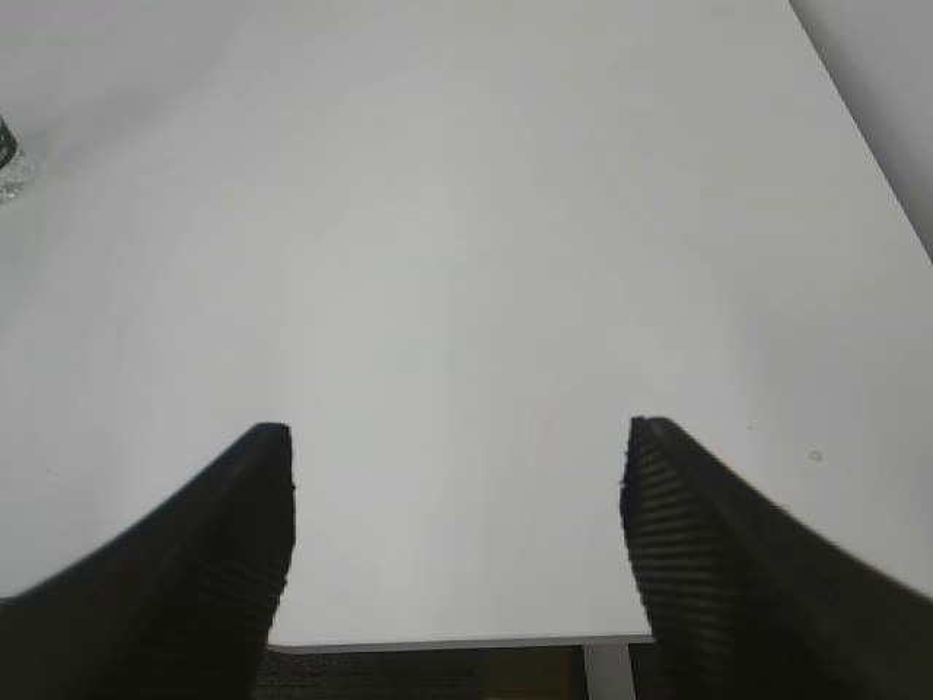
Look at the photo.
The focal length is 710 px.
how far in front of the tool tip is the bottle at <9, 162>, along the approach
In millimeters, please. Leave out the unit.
353
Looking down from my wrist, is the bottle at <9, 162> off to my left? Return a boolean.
True
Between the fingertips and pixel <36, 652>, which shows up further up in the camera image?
The fingertips
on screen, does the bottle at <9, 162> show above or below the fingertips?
Above
